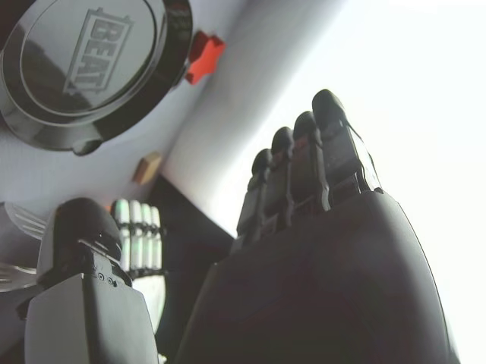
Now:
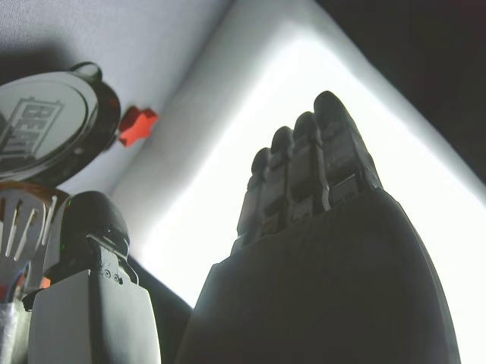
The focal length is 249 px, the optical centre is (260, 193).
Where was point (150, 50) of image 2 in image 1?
out of view
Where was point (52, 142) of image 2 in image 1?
[122, 75]
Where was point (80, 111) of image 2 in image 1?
[147, 31]
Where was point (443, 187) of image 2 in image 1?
out of view
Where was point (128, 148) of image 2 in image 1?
[194, 86]
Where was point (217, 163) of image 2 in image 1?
[289, 101]
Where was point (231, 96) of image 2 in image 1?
[312, 11]
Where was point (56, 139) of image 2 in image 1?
[126, 72]
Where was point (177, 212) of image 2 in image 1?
[243, 161]
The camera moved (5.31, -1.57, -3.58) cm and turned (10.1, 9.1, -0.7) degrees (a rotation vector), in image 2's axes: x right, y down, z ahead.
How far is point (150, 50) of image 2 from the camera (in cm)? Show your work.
Match in image 1: out of view, so can't triangulate
Depth by eye ~ 26.2 cm
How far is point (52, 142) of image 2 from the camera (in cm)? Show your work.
Match in image 1: (122, 75)
Lens distortion: small
Without the rotation = (122, 75) rotated by (-10.1, -9.1, 0.7) degrees = (78, 114)
Disparity in y = 114 - 142 = -28 px
Pixels from centre = 114 - 193 = -79 px
Depth = (focal length * move down - pixels from centre * move ahead) / disparity = (249 * (-1.57) - (-79) * (-3.58)) / (-28) = (-390.93 - 282.82) / (-28) = -673.75 / (-28) = 24.1 cm
